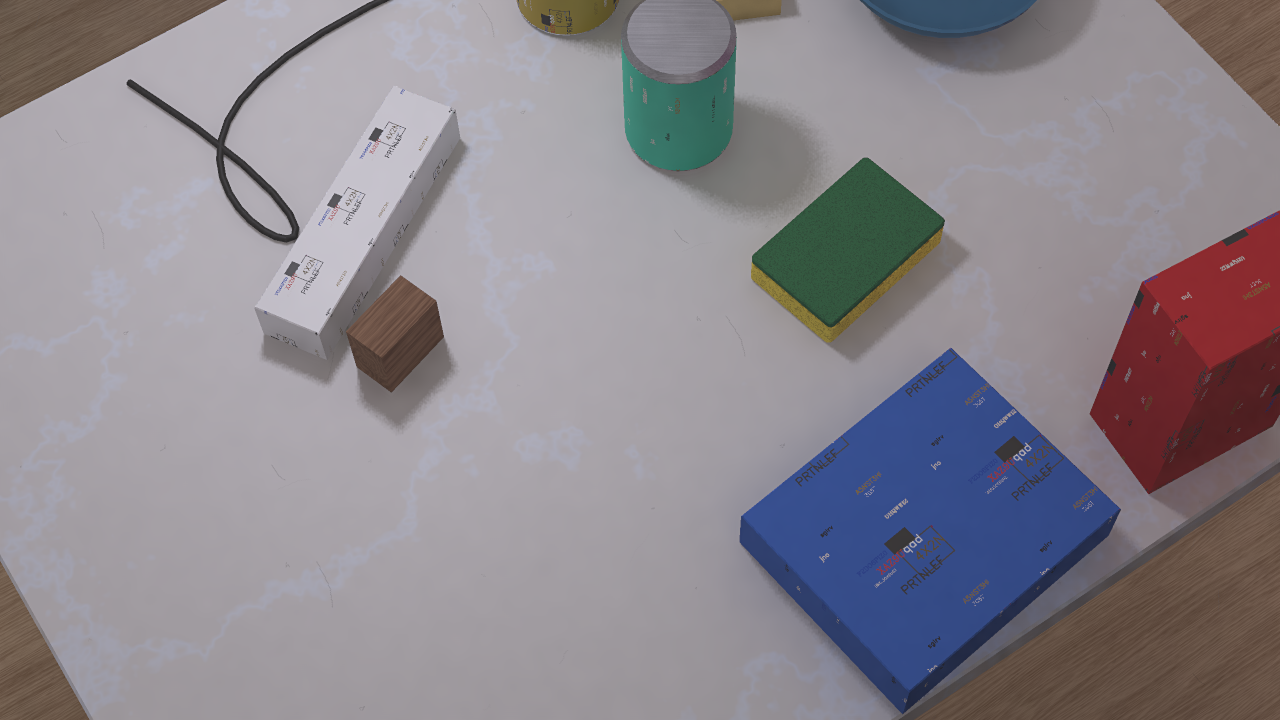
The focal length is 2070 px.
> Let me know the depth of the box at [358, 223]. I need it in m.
About 1.35 m from the camera.
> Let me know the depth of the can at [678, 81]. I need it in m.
About 1.31 m from the camera.
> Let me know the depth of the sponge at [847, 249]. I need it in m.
About 1.34 m from the camera.
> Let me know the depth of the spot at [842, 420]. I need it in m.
About 1.32 m from the camera.
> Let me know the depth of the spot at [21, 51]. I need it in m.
About 2.51 m from the camera.
